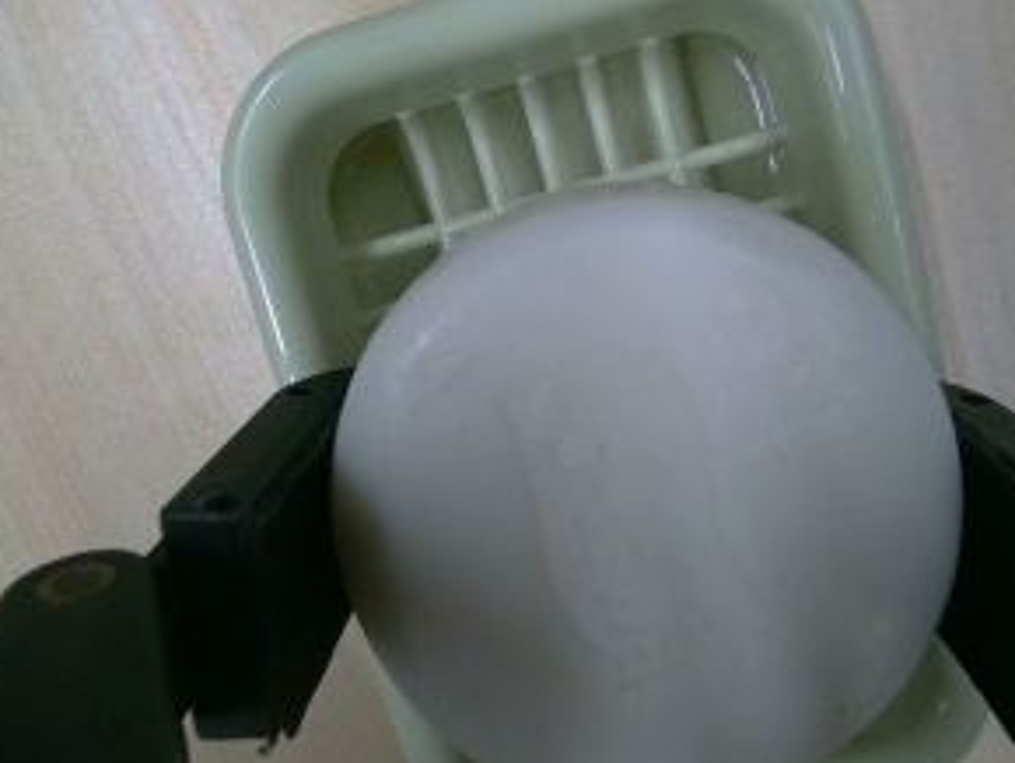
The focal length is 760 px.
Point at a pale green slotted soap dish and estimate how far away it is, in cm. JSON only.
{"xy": [659, 61], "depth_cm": 10.9}
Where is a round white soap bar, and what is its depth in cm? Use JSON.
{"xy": [649, 474], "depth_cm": 6.8}
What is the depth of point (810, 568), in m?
0.070
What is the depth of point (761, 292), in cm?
6.8
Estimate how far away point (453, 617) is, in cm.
7.2
